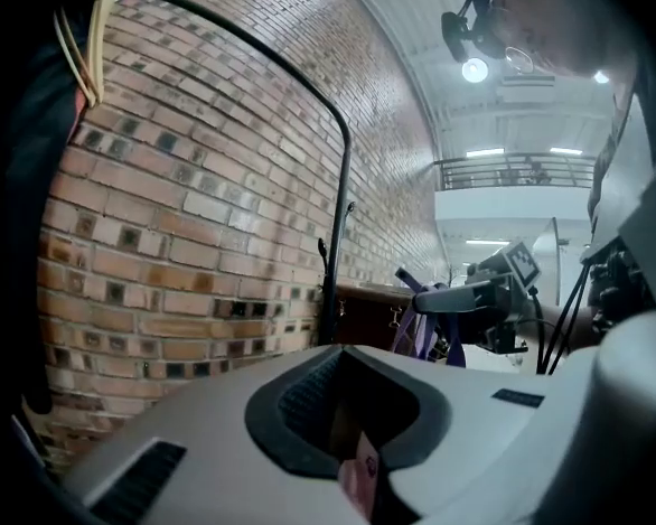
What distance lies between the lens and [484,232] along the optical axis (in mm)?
3117

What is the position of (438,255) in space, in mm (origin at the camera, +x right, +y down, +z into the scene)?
(2683, -164, 3633)

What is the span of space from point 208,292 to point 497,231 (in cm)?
504.3

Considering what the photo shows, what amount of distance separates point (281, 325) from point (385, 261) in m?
0.88

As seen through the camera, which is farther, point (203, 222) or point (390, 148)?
point (390, 148)

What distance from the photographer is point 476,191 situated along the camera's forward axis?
2624mm

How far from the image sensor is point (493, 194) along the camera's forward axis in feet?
7.91

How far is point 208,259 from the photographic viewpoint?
0.39 m

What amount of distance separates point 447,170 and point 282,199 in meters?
4.45

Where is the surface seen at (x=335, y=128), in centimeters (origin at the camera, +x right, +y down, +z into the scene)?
(2.5, -66.2, 70.3)

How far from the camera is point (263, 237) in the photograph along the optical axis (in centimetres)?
50.3

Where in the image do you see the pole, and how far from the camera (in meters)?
(340, 203), 0.406 meters

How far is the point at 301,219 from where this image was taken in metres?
0.61

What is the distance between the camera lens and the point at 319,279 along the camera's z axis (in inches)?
27.12

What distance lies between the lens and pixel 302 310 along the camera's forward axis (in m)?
0.63

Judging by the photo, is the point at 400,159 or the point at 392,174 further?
the point at 400,159

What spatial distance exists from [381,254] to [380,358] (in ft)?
3.57

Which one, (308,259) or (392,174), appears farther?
(392,174)
